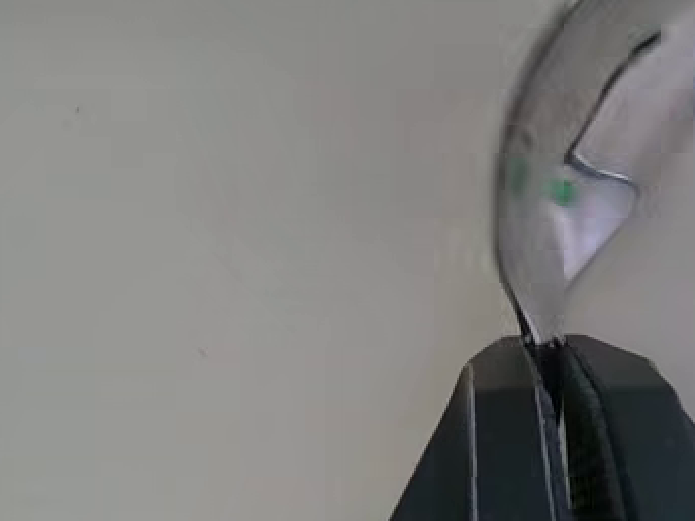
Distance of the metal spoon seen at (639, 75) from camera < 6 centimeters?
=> nope
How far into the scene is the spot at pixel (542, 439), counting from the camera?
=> about 7.0 centimeters
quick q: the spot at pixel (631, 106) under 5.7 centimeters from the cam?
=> nope
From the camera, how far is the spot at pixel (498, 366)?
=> about 8.3 centimeters
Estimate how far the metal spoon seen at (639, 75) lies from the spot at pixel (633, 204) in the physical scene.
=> about 1.7 centimeters
